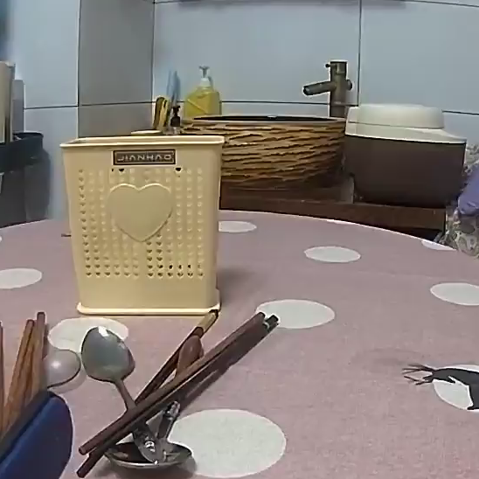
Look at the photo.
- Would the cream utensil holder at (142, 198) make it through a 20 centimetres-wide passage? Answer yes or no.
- Yes
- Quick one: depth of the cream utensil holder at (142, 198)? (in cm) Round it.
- Roughly 45 centimetres from the viewpoint.
